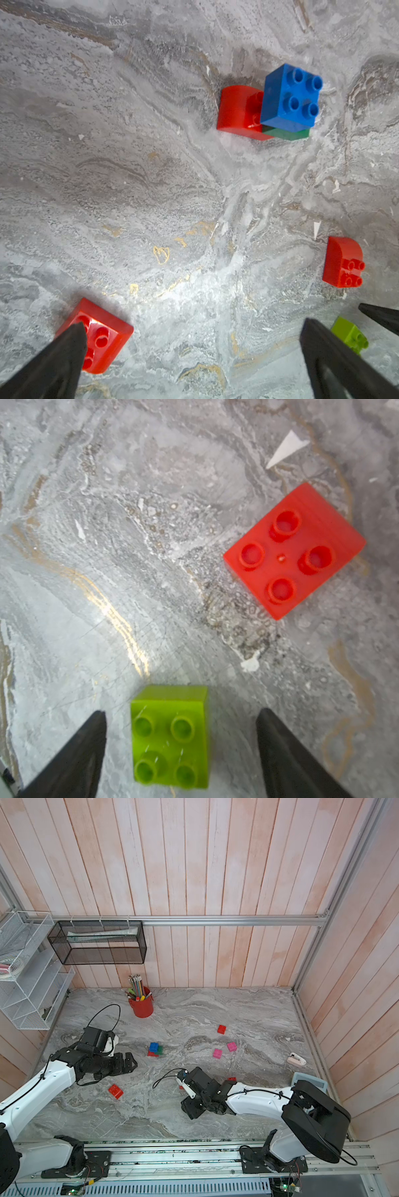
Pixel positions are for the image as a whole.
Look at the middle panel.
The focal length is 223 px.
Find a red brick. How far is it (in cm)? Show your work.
Pixel: (295, 551)
Edge pixels: (263, 517), (323, 583)
Size in the image = sqrt((323 - 263)^2 + (583 - 517)^2) = 89 px
True size ≈ 3.2 cm
Distance from the camera = focal length * true size / size in the image = 223 * 3.2 / 89 = 8.0 cm
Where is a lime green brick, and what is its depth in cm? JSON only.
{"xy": [170, 737], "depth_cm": 9.0}
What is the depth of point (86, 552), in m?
0.12
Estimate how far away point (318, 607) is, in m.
0.10
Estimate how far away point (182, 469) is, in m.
0.12
